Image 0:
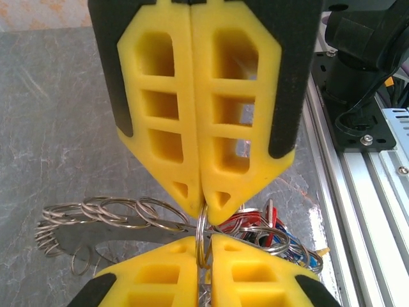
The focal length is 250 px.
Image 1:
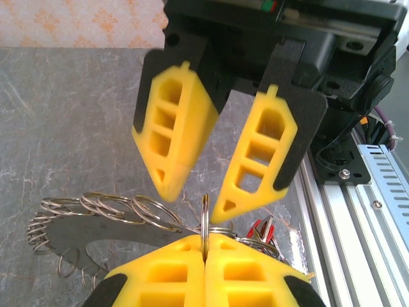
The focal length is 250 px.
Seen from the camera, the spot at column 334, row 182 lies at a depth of 32.5 centimetres.
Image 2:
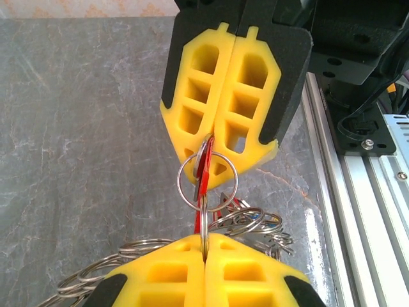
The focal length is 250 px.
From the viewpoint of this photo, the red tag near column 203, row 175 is 9.7 centimetres away.
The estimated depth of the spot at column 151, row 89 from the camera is 40.8 centimetres.
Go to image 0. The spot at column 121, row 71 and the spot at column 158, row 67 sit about 1.0 centimetres from each other.
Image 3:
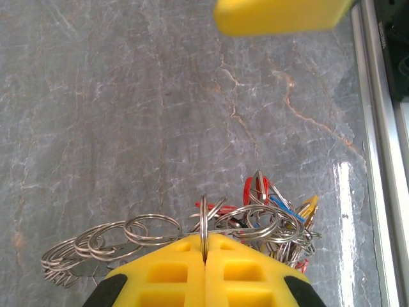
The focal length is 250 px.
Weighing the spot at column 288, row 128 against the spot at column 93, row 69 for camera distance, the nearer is the spot at column 288, row 128.
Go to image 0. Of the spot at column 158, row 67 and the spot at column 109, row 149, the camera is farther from the spot at column 109, row 149.
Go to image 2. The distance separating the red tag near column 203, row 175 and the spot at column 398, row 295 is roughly 25.4 centimetres.
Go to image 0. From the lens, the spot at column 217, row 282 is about 6.2 centimetres away.
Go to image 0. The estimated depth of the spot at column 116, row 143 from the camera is 35.6 centimetres.
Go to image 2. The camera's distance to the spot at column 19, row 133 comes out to 36.9 centimetres.
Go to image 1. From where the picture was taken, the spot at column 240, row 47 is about 11.0 centimetres away.
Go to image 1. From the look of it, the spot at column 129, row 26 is 58.9 centimetres from the camera.
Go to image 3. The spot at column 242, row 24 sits 6.9 centimetres from the camera.
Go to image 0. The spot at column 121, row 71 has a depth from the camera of 6.5 centimetres.
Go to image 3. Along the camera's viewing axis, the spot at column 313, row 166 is 26.1 centimetres out.
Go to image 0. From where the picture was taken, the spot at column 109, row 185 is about 31.7 centimetres away.
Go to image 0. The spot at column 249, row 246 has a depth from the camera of 8.0 centimetres.
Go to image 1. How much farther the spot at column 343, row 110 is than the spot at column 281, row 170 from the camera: 22.2 centimetres.
